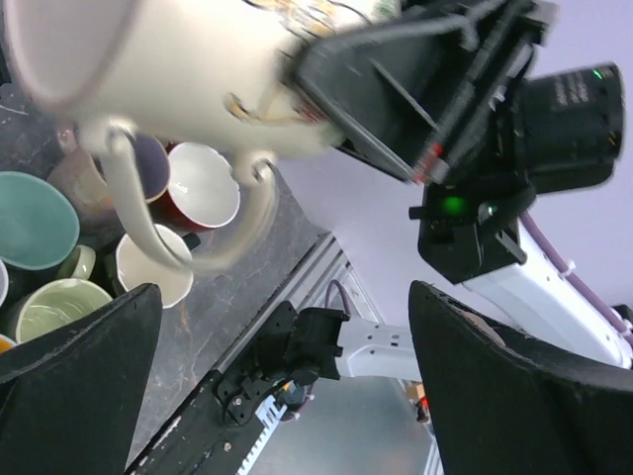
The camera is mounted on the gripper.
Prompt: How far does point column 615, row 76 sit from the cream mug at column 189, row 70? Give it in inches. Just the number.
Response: 9.1

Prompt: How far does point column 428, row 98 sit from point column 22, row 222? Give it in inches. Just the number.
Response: 16.1

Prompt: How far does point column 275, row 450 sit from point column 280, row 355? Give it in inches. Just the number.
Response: 5.7

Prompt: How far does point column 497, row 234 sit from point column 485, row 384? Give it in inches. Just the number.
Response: 8.9

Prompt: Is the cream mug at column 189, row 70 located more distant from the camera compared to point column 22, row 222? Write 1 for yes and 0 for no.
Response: 0

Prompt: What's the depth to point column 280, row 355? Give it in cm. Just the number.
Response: 56.8

